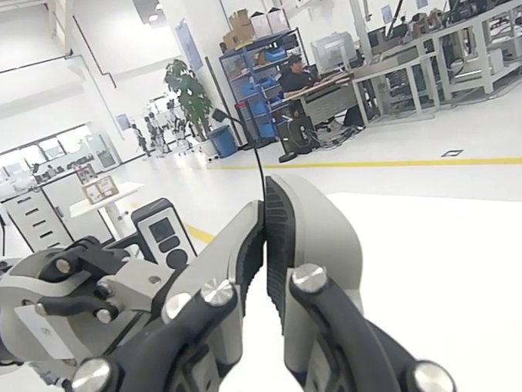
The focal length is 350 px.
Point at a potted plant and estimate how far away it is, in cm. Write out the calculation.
Position in the image: (182, 81)
Edge pixels: (170, 62), (209, 127)
Apparent size = √((209 - 170)² + (127 - 62)²) = 76 px
True size ≈ 118.4 cm
Distance from the camera = focal length × true size / apparent size = 350 × 118.4 / 76 = 545.3 cm
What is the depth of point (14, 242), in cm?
318.6
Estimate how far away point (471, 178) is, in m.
2.113
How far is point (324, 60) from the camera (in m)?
4.292
